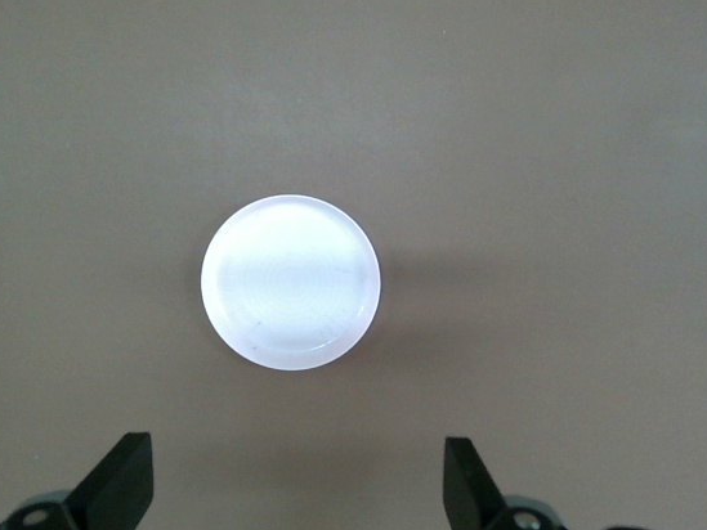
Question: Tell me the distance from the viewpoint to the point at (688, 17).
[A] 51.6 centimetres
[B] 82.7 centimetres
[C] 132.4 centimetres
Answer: [A] 51.6 centimetres

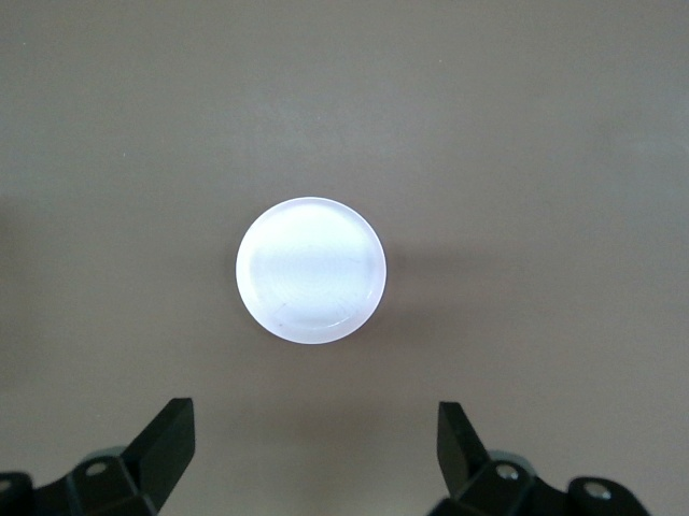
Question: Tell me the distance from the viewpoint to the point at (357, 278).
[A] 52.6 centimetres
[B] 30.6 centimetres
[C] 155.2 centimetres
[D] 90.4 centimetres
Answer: [A] 52.6 centimetres

